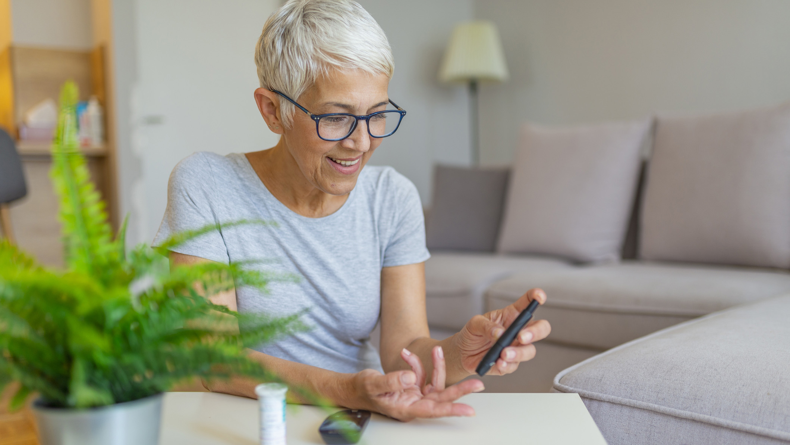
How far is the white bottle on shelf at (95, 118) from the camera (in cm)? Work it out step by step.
Edges: (92, 96), (97, 147)
Physical span ≈ 29.6 cm
Apparent span = √((97 - 92)² + (147 - 96)²) = 51 px
Focal length ≈ 600 px
Distance from the camera = focal length × physical span / apparent span = 600 × 29.6 / 51 = 348.2 cm
